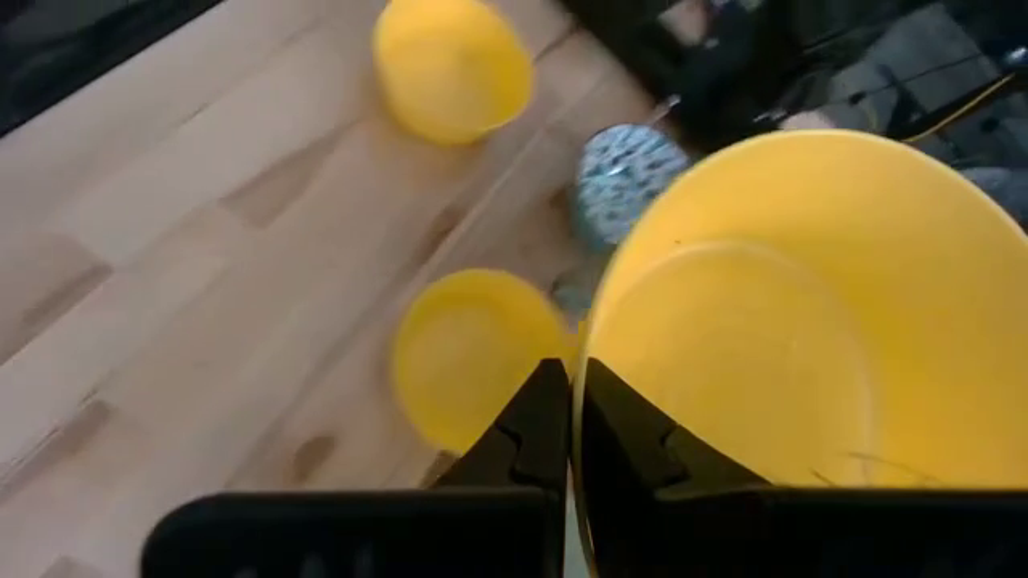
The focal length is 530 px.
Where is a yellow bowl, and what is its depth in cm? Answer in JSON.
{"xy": [452, 55], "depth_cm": 43.2}
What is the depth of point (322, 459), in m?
0.319
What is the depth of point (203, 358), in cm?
30.7
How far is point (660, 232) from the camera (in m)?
0.125
